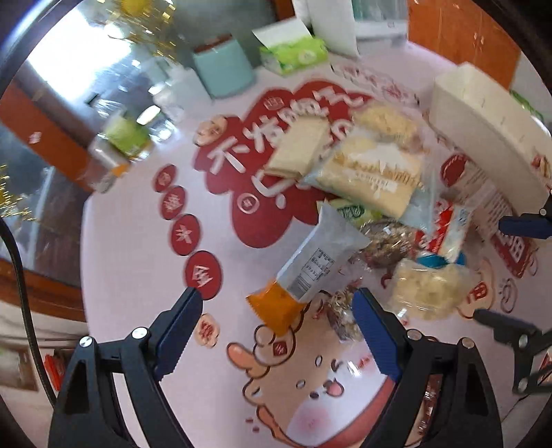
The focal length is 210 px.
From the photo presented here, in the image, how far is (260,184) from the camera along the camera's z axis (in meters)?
0.272

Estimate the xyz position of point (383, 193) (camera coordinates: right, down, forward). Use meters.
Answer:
(0.105, -0.039, 0.183)

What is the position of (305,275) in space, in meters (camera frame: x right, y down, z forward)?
(0.027, 0.036, 0.179)

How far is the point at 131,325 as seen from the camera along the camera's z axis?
245 mm

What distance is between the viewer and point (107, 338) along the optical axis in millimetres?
248

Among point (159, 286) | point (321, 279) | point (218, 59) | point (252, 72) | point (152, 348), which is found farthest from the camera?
point (252, 72)

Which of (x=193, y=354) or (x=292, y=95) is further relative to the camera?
(x=292, y=95)

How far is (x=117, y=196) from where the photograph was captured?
36.1 cm

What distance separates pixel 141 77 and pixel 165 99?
107 millimetres

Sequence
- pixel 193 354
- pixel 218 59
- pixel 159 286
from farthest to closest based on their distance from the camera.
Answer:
pixel 218 59 → pixel 159 286 → pixel 193 354

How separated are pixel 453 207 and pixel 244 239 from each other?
0.784 ft

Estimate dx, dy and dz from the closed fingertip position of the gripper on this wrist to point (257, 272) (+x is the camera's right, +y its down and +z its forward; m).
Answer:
(-0.019, 0.008, 0.101)

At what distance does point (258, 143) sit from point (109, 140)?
0.317 m

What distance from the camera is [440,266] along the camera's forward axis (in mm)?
150

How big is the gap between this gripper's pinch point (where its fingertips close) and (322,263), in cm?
5.9

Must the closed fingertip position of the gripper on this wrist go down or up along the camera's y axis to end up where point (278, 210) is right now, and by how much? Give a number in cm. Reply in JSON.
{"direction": "up", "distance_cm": 6.3}

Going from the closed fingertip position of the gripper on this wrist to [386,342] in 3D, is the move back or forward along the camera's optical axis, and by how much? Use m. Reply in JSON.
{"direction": "back", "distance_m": 0.061}

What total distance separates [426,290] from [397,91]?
36.7 centimetres

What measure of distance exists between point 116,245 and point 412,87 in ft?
2.130

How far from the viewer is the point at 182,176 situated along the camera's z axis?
319 millimetres

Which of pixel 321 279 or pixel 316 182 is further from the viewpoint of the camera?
pixel 316 182

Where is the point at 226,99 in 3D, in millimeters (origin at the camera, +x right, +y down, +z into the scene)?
(-103, -286, 378)

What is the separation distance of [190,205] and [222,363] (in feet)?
0.709

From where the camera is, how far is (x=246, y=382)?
0.188 metres

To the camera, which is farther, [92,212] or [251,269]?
[92,212]

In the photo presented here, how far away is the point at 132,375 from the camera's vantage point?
4.5cm

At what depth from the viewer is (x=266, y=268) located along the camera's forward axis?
0.230 meters
